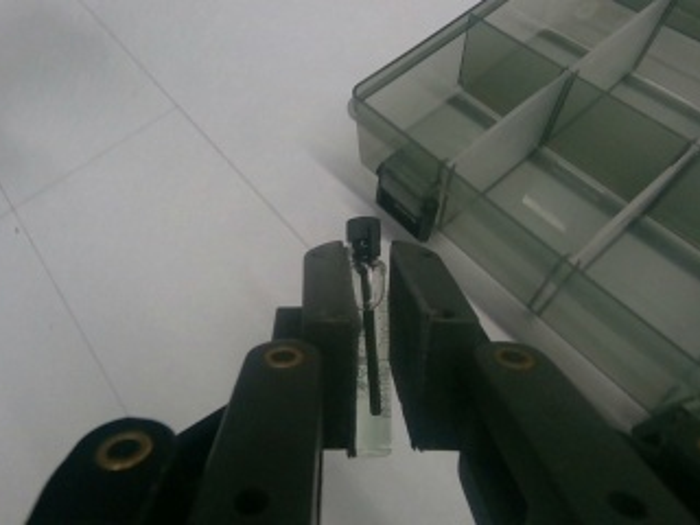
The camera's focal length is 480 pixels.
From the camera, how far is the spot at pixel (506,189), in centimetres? I'd estimate 20.0 centimetres.
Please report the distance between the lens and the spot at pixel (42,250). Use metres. 0.202 metres or so.
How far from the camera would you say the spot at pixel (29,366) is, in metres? It's about 0.178 metres away.
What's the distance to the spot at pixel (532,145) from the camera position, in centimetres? It's roughly 20.0 centimetres from the lens.
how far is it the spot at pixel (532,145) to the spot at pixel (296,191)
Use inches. I get 4.0 inches.
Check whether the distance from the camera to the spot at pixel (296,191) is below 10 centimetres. no
